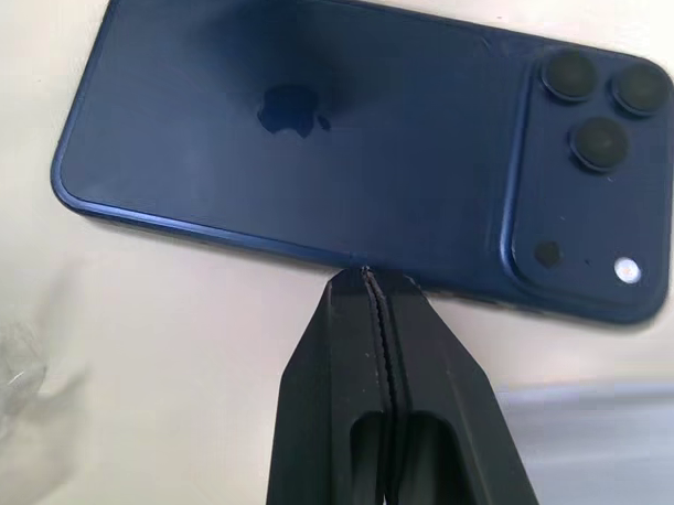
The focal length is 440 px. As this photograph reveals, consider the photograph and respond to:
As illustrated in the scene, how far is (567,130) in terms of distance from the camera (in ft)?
0.369

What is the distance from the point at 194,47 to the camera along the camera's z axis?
11.2cm

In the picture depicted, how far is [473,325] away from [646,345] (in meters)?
0.042

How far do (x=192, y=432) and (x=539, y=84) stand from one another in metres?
0.125

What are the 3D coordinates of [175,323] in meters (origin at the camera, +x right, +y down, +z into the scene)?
(-0.040, 0.018, 0.108)

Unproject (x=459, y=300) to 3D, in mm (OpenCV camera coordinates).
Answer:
(30, 12, 107)

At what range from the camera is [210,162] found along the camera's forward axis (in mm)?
105

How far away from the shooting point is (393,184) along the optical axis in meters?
0.104

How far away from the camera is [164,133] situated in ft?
0.352

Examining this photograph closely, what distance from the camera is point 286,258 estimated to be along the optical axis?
0.355 ft

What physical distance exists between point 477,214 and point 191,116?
0.244 ft

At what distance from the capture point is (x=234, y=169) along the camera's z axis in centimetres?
10.5

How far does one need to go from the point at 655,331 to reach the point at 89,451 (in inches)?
5.59

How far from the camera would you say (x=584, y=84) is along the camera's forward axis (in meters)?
0.114

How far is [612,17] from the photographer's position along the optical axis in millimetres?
128

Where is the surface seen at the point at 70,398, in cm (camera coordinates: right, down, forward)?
(-6.7, 3.7, 10.6)

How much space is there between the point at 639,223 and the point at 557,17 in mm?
66

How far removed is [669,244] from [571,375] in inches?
1.59
